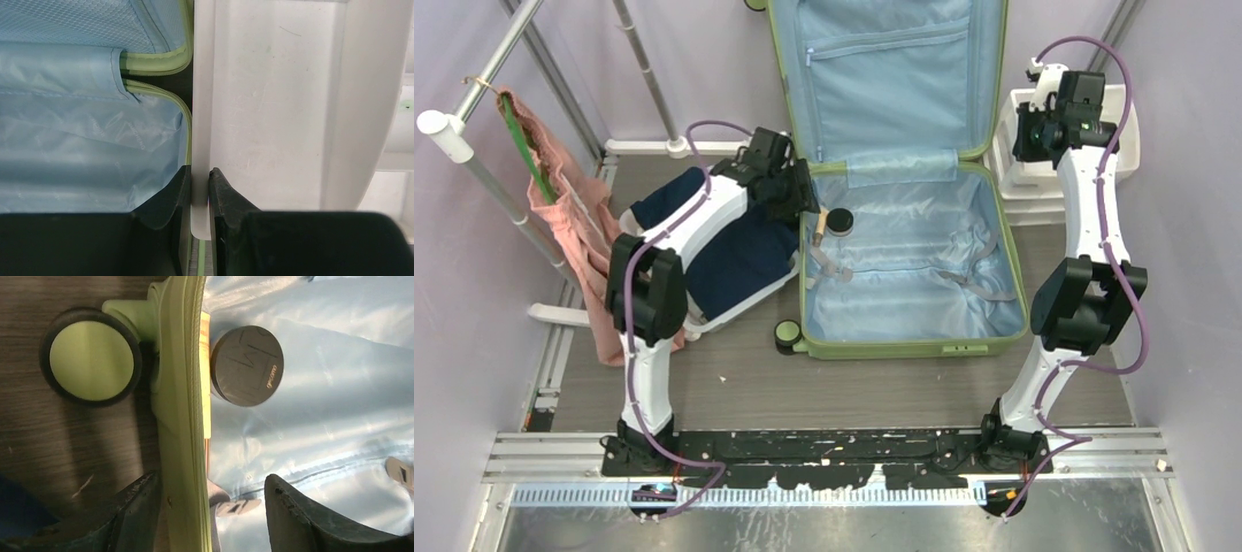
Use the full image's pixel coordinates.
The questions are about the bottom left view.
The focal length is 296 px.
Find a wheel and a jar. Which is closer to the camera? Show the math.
Wheel: at (90, 358), depth ≈ 16.7 cm
Jar: at (247, 365), depth ≈ 22.9 cm
Comparison: 16.7 < 22.9
Closer: wheel
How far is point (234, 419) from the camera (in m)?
0.254
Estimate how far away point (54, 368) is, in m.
0.162
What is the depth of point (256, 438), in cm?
26.6
